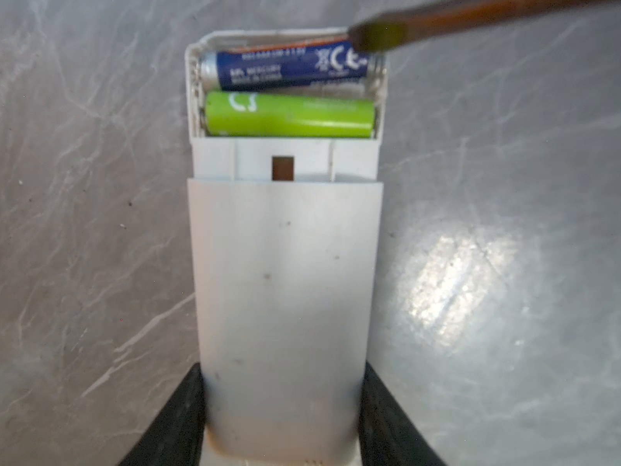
**Question:** Estimate how far from the lens the green battery at column 289, row 115 is. Tell me briefly.
**Answer:** Maybe 67 millimetres.

**Question:** Which one's nearer, the spot at column 314, row 90 or the spot at column 490, row 423? Tell me briefly.
**Answer:** The spot at column 314, row 90, I think.

**Question:** distance from camera to the blue battery at column 281, row 68? Tell me briefly.
**Answer:** Estimated at 66 millimetres.

**Question:** How far from the spot at column 213, row 397 is the spot at column 273, row 436? Tell me briefly.
**Answer:** About 23 millimetres, straight-line.

